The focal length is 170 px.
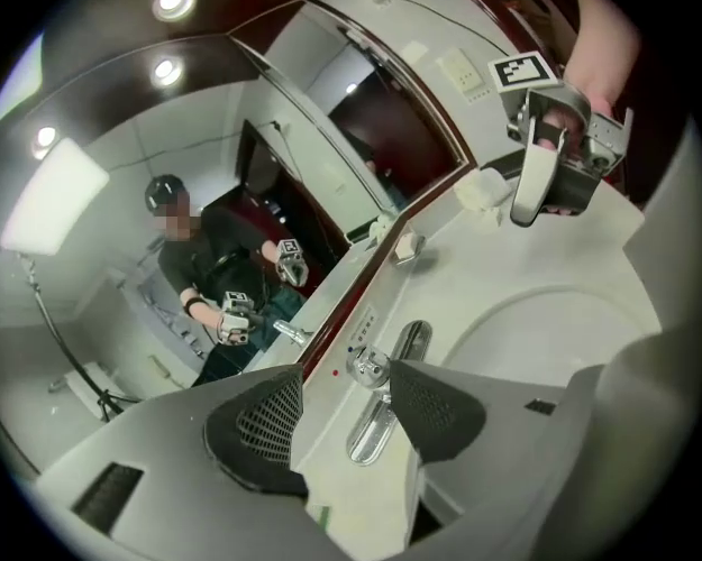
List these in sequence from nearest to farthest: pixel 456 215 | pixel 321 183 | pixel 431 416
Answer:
pixel 431 416, pixel 456 215, pixel 321 183

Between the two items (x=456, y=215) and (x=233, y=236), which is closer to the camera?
(x=456, y=215)

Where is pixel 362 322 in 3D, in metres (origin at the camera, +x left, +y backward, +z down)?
(-0.023, -0.344, 0.087)

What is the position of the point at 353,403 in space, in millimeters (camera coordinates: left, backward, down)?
(-5, -271, 225)

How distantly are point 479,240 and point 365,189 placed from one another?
61.7 centimetres

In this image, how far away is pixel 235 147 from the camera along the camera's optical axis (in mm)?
996

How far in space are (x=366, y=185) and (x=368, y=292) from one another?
655mm

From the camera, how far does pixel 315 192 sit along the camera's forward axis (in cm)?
98.9

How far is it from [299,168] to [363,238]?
597 mm

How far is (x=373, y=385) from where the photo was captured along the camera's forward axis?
0.664 ft

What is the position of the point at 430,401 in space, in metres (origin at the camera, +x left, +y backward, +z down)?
(-0.036, -0.062, 0.053)

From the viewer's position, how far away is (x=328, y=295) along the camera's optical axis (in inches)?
30.98

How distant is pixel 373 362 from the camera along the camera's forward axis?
19.9cm

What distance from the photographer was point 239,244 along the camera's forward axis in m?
0.801

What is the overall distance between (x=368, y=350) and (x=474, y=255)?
34.2cm

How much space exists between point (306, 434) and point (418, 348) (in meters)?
0.253

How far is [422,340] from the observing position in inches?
11.33

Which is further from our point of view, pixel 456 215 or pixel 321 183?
pixel 321 183

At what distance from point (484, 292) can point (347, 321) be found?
26.6 cm

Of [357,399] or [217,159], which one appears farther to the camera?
[217,159]

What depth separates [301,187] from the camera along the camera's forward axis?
1015 mm

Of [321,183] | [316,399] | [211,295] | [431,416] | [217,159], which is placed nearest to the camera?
[431,416]

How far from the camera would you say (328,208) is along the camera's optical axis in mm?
1037
